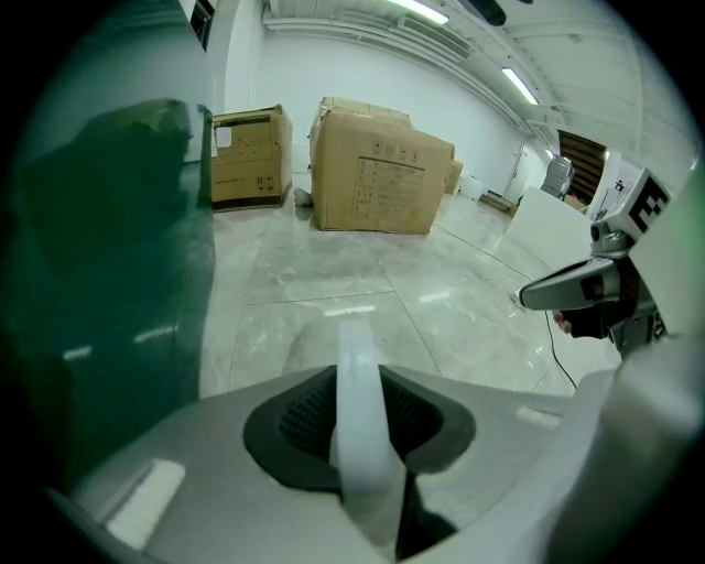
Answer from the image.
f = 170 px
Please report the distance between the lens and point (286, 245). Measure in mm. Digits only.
556
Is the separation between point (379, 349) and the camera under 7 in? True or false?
false
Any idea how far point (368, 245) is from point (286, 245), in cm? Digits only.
29.9
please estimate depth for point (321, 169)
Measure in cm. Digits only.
50.5
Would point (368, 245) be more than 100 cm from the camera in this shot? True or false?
false
